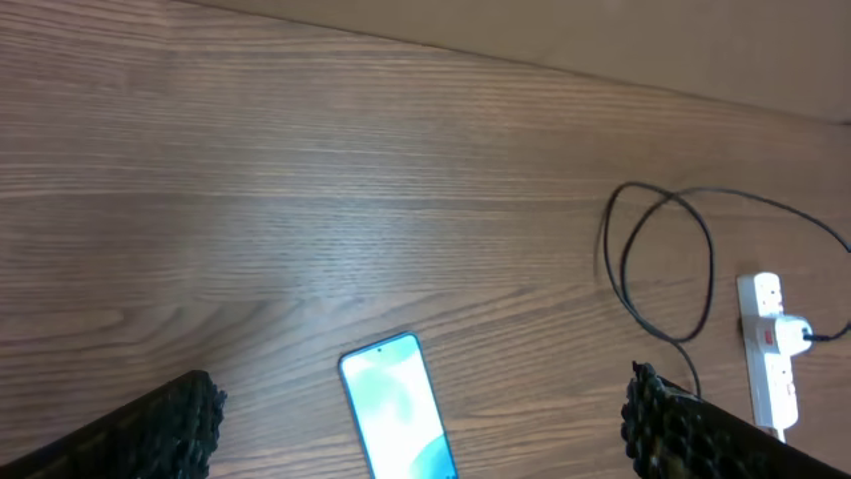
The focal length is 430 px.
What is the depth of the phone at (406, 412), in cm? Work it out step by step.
Physical size ~ 7.3 cm
Endpoints: (357, 427), (434, 404)
Size in the image = sqrt((434 - 357)**2 + (427 - 404)**2) = 80 px
Depth = focal length * physical size / size in the image = 430 * 7.3 / 80 = 39.2 cm
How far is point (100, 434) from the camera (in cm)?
6.4
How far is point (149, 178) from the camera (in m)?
0.340
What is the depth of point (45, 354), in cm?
30.4
